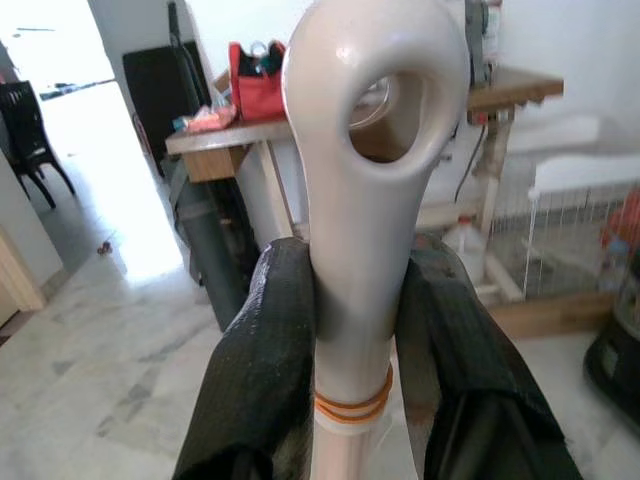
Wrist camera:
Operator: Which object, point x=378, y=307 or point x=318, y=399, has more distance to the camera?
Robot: Point x=318, y=399 is further.
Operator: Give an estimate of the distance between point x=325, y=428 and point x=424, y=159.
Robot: Just about 82 millimetres.
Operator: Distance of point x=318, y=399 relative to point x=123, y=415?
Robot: Somewhere around 1224 millimetres.
